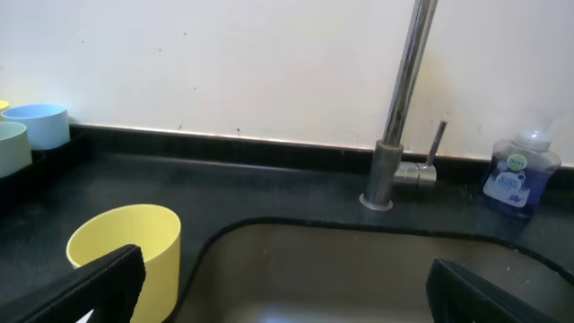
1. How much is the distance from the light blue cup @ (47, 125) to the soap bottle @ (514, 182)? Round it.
68 cm
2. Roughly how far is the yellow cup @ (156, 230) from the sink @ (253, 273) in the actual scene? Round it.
14 cm
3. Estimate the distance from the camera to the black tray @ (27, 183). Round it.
38 cm
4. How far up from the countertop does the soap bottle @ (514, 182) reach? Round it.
11 cm
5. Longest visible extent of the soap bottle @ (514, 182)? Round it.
12 cm
